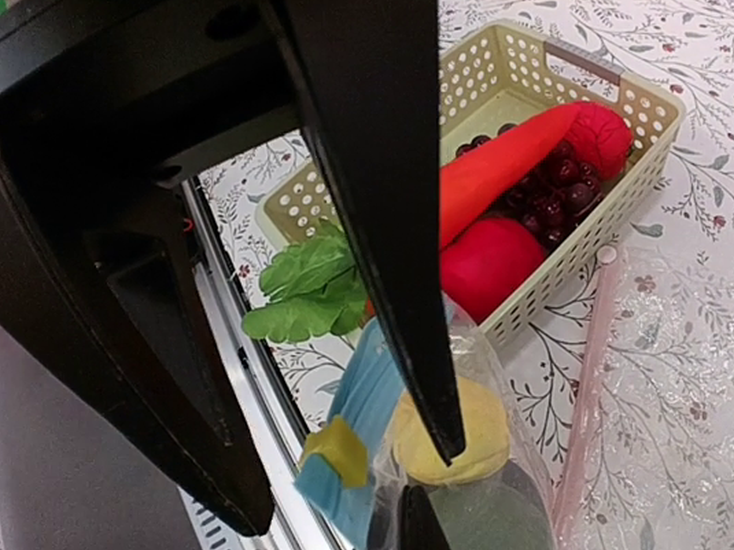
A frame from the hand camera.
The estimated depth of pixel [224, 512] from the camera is 69 millimetres.
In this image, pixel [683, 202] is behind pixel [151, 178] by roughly 232 millimetres.
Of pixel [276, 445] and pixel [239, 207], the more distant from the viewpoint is pixel [239, 207].
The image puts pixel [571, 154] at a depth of 320 millimetres.
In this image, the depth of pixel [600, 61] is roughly 320 millimetres.
